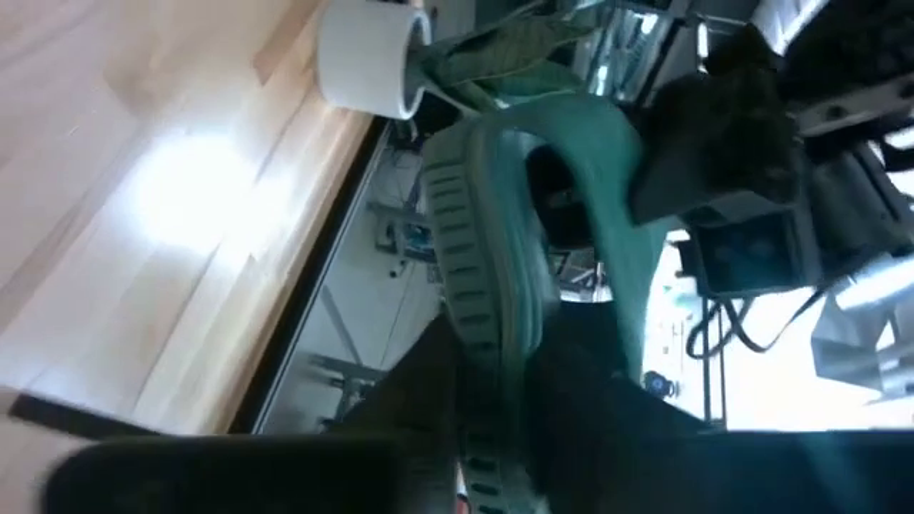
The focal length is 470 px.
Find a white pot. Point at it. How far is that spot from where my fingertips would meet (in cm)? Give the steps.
Where the fingertips would meet: at (499, 332), depth ~ 10.9 cm
White pot: at (369, 29), depth ~ 38.0 cm
Forward = object depth - fingertip depth = 38.0 - 10.9 = 27.1 cm
Right of the fingertips ~ -8.1 cm
Down from the fingertips ~ -20.2 cm
Straight-line distance = sqrt(forward**2 + right**2 + down**2) = sqrt(27.1**2 + (-8.1)**2 + (-20.2)**2) = 34.8 cm
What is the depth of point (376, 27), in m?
0.38
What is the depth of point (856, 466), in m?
0.04
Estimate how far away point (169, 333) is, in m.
0.28
